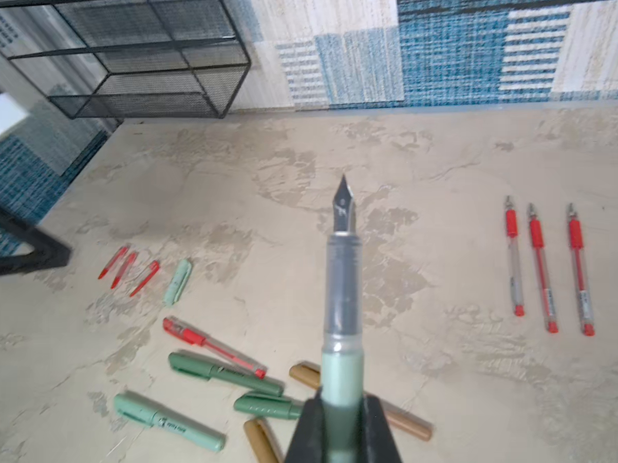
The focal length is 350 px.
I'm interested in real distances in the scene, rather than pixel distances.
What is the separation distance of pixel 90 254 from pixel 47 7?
0.40 meters

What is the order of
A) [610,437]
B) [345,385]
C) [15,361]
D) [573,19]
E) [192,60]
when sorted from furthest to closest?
[192,60] > [15,361] > [573,19] > [610,437] > [345,385]

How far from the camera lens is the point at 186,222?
528 mm

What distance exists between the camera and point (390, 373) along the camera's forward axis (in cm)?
32.4

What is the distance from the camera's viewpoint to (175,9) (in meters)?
0.57

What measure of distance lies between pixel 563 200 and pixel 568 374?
18.1 cm

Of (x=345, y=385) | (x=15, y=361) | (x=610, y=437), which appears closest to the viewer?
(x=345, y=385)

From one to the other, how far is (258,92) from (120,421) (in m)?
0.50

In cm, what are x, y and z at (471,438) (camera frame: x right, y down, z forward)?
(13.5, 15.9, 27.7)

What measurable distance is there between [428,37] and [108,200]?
563 millimetres

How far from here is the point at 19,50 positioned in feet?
2.17

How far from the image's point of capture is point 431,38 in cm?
47.0

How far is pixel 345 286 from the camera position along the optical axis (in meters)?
0.09

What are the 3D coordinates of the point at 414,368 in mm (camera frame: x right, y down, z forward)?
(100, 120, 319)

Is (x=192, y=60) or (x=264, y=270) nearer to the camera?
(x=264, y=270)

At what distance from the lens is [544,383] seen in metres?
0.28

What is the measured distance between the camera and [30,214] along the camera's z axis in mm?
699

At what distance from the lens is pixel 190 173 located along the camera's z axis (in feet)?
1.95

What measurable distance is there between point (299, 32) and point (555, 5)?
342 millimetres

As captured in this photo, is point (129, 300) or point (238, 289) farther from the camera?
point (129, 300)

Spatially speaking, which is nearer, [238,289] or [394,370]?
[394,370]

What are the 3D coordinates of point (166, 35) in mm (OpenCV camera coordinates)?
(-235, -308, 604)

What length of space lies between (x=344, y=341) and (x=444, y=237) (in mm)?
329
